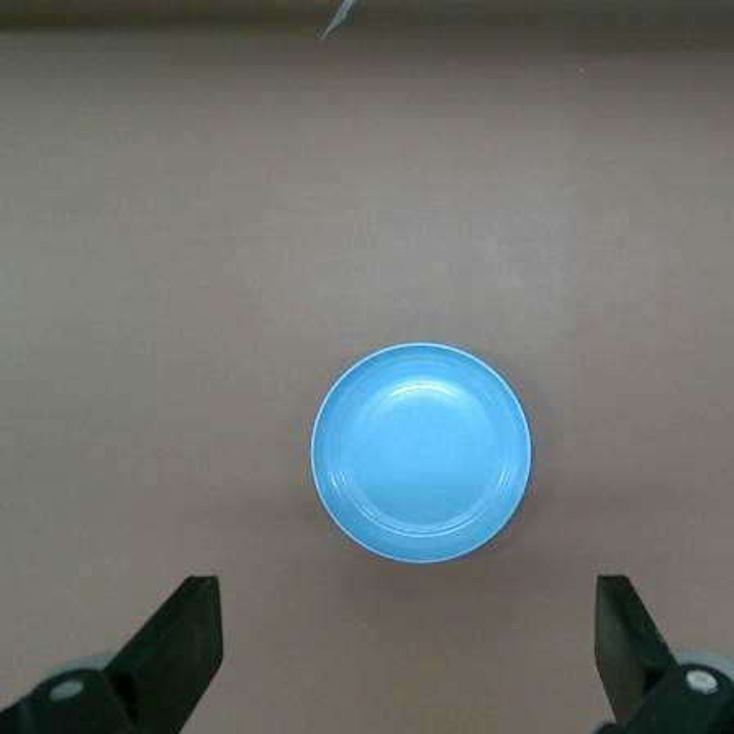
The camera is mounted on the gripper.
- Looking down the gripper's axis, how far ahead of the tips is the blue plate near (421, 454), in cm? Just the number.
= 41.7
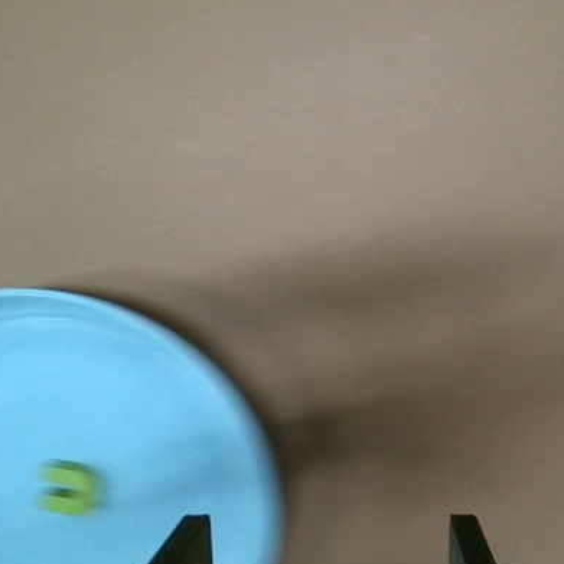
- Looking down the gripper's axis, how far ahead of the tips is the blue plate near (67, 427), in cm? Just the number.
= 9.0
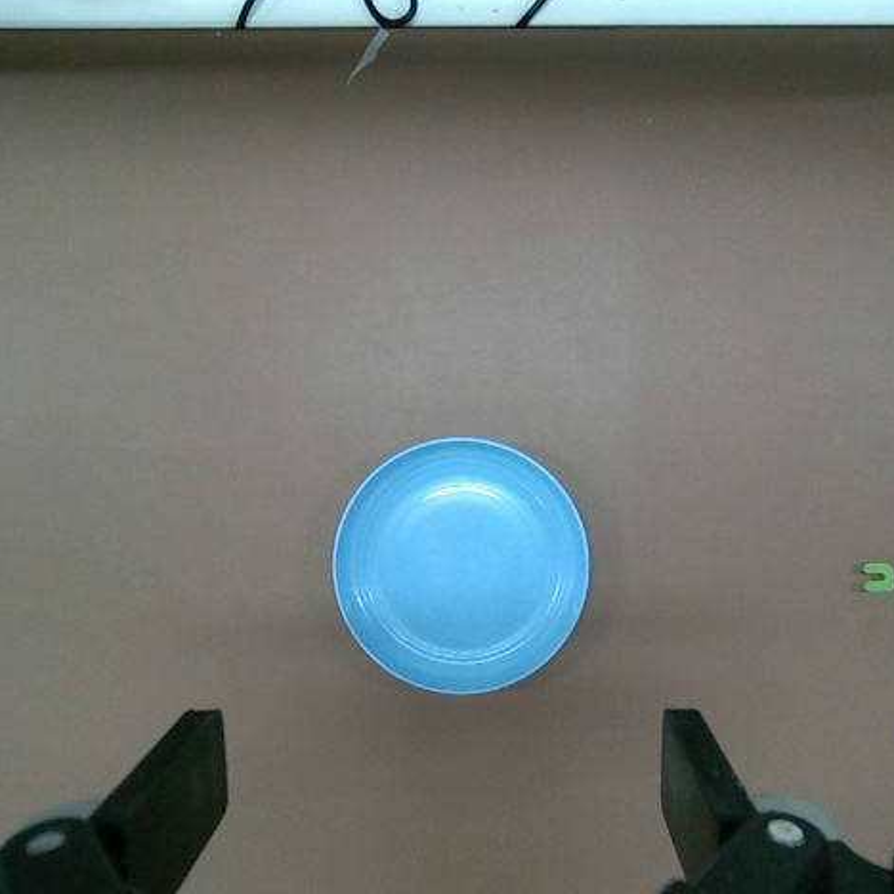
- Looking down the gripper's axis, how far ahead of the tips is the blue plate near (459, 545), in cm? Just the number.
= 42.0
